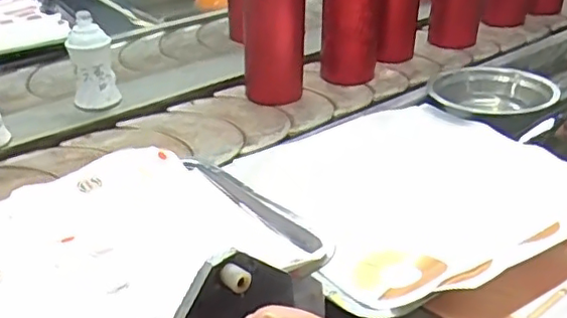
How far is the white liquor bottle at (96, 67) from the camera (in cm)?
84.9
